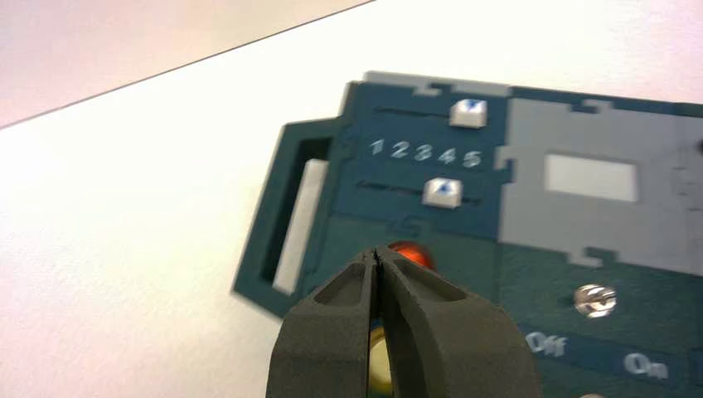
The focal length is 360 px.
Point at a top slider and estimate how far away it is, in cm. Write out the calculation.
Position in the image: (469, 114)
Edges: (449, 113), (487, 113)
Span in pixels = 487 - 449 = 38 px
Actual span ~ 2.3 cm
Depth = focal length * actual span / span in pixels = 360 * 2.3 / 38 = 21.8 cm
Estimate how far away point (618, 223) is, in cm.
20.0
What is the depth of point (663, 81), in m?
0.326
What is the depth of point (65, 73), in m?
0.368
